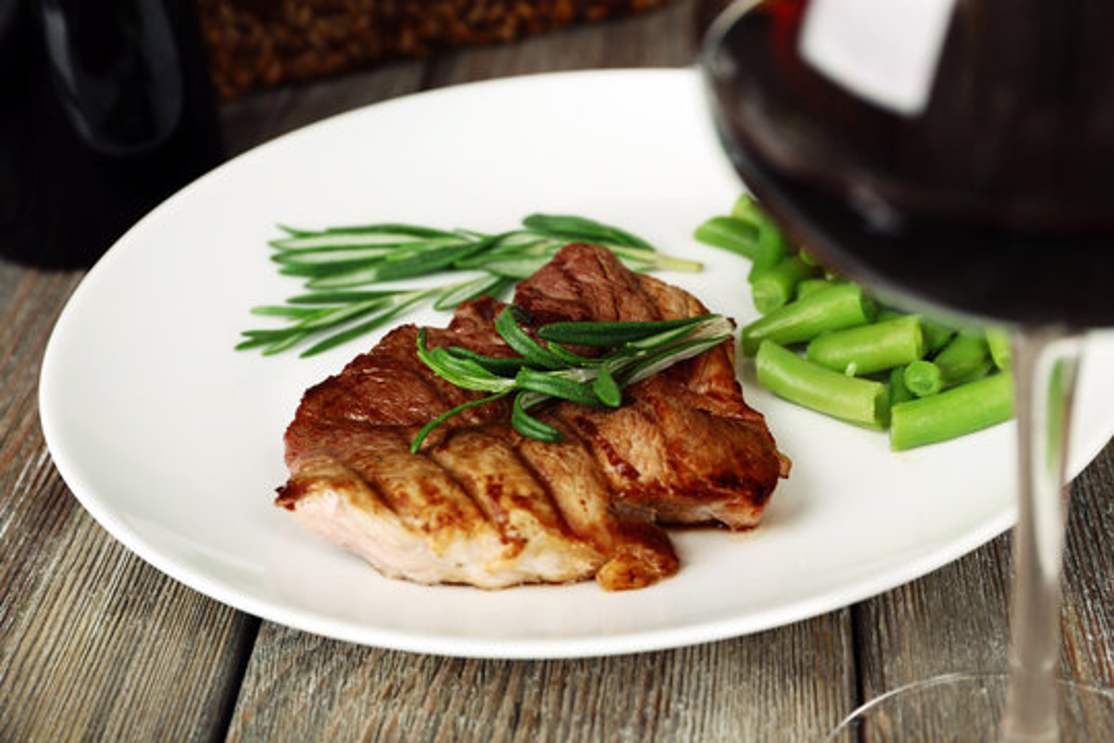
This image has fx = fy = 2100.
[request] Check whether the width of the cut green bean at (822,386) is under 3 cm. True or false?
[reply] True
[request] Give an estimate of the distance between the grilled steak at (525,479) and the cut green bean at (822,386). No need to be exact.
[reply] 9 cm
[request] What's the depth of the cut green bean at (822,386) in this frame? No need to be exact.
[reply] 55 cm
